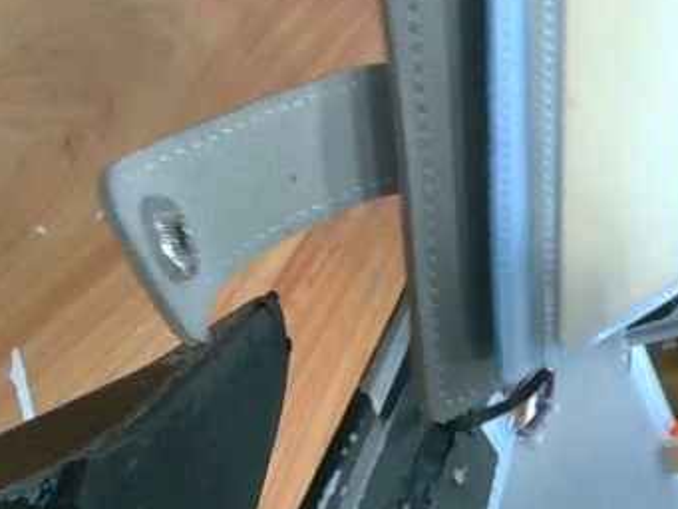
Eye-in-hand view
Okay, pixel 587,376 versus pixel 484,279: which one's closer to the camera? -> pixel 484,279
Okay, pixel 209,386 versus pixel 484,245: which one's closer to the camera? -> pixel 209,386
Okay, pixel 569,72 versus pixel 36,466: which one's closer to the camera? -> pixel 36,466
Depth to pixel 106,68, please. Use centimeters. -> roughly 32.3 cm
